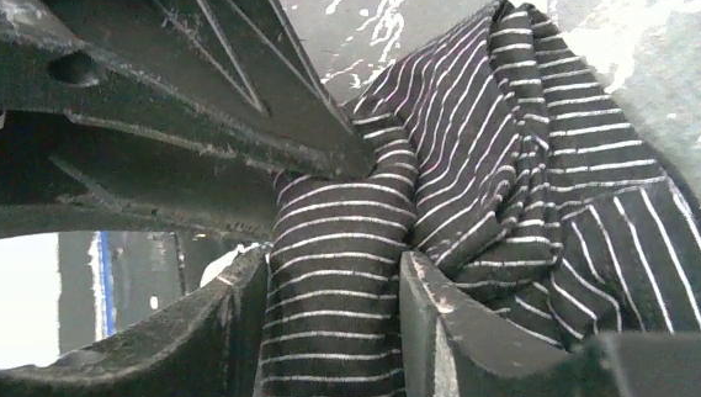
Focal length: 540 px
Q: what depth is pixel (94, 89) at
[cm] Just the number.
A: 10.7
Q: How far is pixel (683, 189) from where the picture was taken? [cm] Just the number.
A: 11.4
Q: Depth reading at pixel (551, 395)? [cm] Just the number.
A: 4.4
